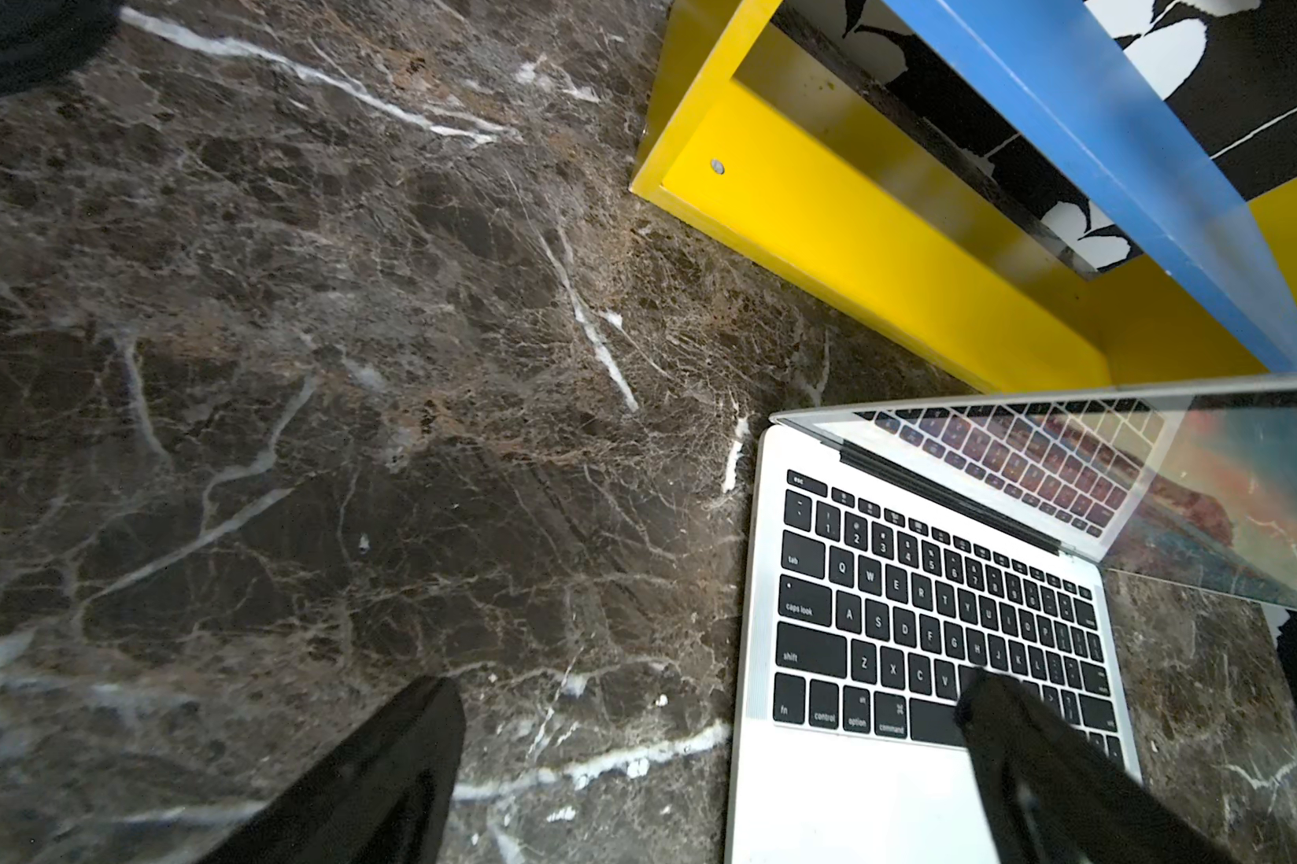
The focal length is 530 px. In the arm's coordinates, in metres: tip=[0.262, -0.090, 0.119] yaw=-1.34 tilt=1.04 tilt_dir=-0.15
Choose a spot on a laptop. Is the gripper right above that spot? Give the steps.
Laptop: at (942, 518)
Where the gripper would land: (538, 689)
Offset right in the image ≈ 0.219 m
Offset up in the image ≈ 0.081 m
Image right, in the arm's axes = (cos(yaw), sin(yaw)) = (cos(-1.34), sin(-1.34)) = (0.229, -0.973)
Image up, in the arm's axes = (-sin(yaw), cos(yaw)) = (0.973, 0.229)
Move = offset right * image right + offset up * image up = 0.219 * (0.229, -0.973) + 0.081 * (0.973, 0.229) = (0.129, -0.195) m
Goal = tip + move = (0.262, -0.090) + (0.129, -0.195) = (0.391, -0.285) m
Distance to move = sqrt(0.129^2 + (-0.195)^2) = 0.234 m
Lined up (within 0.02 m)? 0.234 >= 0.02, so no
